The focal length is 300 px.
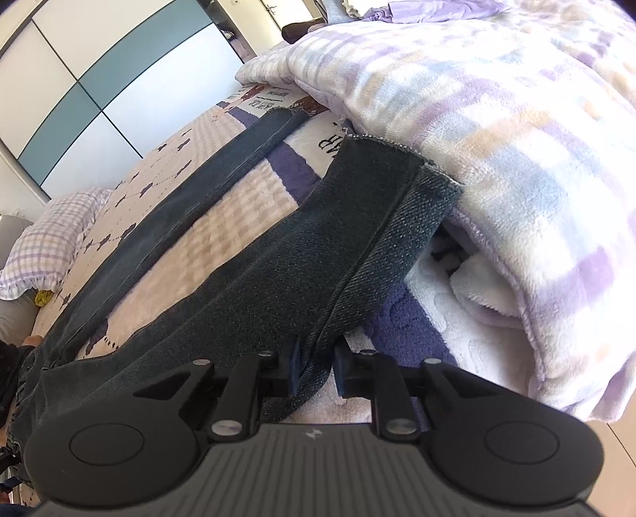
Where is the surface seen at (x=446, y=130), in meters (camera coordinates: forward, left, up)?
(0.116, -0.061, 0.064)

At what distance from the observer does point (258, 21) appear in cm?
248.0

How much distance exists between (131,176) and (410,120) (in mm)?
1417

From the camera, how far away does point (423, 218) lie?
0.110m

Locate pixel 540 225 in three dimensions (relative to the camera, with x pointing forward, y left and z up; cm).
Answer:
(7.9, -7.8, 1.5)

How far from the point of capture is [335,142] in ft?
0.951

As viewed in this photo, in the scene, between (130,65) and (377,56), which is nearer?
(377,56)

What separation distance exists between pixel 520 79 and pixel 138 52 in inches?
78.11

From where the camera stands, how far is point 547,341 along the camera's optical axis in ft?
0.264

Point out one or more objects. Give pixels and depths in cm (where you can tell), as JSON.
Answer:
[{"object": "checked pillow", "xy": [40, 247]}, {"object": "plaid fleece blanket", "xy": [517, 139], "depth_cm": 9.2}]

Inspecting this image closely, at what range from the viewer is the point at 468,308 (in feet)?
0.431

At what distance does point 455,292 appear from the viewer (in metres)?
0.137

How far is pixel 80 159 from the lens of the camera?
139.6 cm

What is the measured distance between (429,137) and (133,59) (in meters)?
1.971

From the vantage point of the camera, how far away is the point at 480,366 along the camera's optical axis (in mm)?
121

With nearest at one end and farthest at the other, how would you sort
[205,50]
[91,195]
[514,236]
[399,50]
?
[514,236]
[399,50]
[91,195]
[205,50]

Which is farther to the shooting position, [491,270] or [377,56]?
[377,56]

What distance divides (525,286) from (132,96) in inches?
79.64
